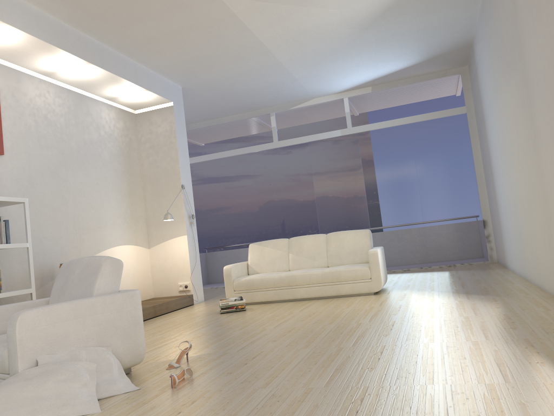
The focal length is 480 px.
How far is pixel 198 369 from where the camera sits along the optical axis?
3.27m

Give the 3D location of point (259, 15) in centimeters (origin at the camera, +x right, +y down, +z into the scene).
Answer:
(-21, -236, 590)

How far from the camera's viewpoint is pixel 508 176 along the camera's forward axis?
6.01m

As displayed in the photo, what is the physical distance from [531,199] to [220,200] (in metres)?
10.5

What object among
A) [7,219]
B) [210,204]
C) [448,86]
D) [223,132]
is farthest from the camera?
[210,204]

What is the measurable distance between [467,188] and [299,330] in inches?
224

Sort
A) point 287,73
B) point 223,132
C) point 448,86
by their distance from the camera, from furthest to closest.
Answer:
point 223,132 → point 448,86 → point 287,73

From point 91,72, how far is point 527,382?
19.2ft

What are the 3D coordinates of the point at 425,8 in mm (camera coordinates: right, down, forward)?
(1927, -2587, 6226)

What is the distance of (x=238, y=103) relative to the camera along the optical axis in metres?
9.37

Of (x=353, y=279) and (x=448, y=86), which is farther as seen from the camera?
(x=448, y=86)

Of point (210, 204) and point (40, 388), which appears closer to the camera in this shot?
point (40, 388)

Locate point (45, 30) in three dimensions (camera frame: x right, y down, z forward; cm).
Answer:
(-251, -193, 520)

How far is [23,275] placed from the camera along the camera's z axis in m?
5.35

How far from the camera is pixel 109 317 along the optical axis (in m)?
3.21

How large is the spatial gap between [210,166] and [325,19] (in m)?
8.70

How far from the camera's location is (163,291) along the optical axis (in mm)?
7632

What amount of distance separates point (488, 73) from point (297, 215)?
9.34m

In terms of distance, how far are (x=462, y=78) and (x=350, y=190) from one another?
288 cm

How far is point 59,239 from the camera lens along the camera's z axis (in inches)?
234

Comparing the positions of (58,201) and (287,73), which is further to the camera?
(287,73)

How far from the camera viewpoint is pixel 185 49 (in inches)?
260

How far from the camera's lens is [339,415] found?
213 cm
